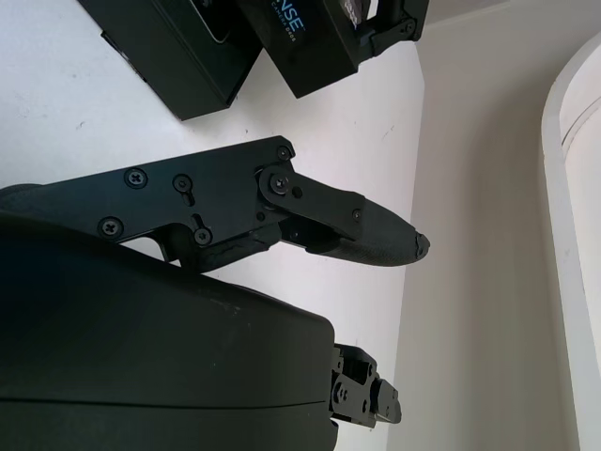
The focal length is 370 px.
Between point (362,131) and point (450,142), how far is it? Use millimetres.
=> About 320 mm.
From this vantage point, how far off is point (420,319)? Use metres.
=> The depth is 0.600 m.
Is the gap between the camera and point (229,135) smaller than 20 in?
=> yes
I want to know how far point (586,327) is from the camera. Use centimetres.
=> Approximately 45.2 cm.
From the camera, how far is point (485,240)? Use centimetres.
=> The depth is 61.7 cm.
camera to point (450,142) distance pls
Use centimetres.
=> I'd say 73.7 cm.
